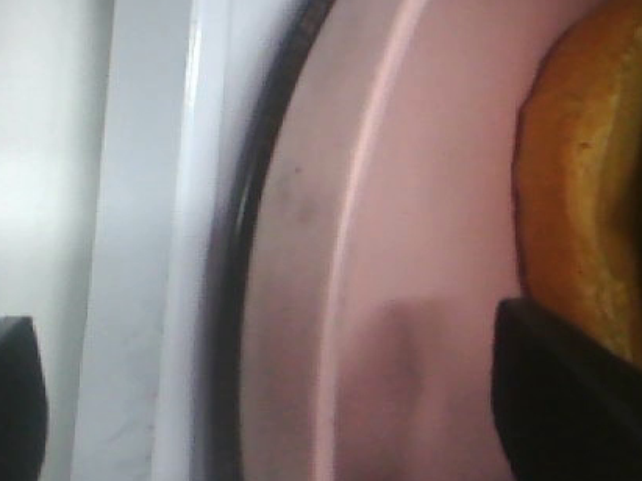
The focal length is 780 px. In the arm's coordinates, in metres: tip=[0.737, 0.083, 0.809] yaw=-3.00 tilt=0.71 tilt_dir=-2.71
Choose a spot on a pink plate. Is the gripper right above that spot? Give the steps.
Pink plate: pixel (383, 281)
Going straight down, the gripper lands at: (214, 337)
Error right in the image ≈ 0.043 m
Error up in the image ≈ 0.000 m
Image right, in the arm's axes = (cos(yaw), sin(yaw)) = (cos(-3.00), sin(-3.00)) = (-0.990, -0.141)
Image up, in the arm's axes = (-sin(yaw), cos(yaw)) = (0.141, -0.990)
Move = error right · image right + error up · image up = 0.043 · (-0.990, -0.141) + 0.000 · (0.141, -0.990) = (-0.043, -0.006) m
Target = tip + move = (0.737, 0.083) + (-0.043, -0.006) = (0.694, 0.077) m
Length of the move = √((-0.043)² + (-0.006)²) = 0.043 m
Lined up (within 0.02 m)? 0.043 ≥ 0.02, so no
